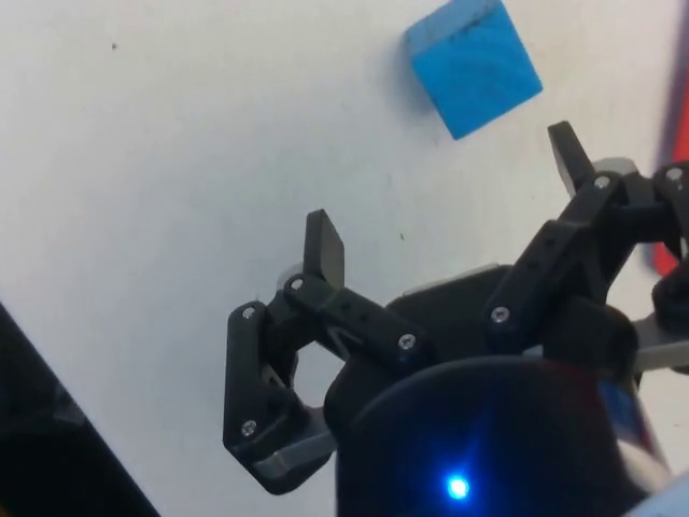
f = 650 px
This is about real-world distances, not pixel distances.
What is the Euclidean distance between the point at (44, 327) and the point at (226, 69)? Answer in a sentence.
They're about 9.9in apart.
Of the point at (226, 69) and the point at (82, 378), which has the smaller depth? Tell me briefly.
Looks like the point at (226, 69).
the point at (395, 108) or the point at (44, 327) nearer to camera
Answer in a sentence.
It's the point at (395, 108).
camera to the point at (616, 122) distance pls
Answer in a sentence.
Its depth is about 14.9in.
From the camera's point of view, is the point at (496, 169) more than 40in away?
no
Where along the depth axis is the point at (88, 296), counting from the camera? Tell me briefly.
Roughly 18.5in from the viewpoint.
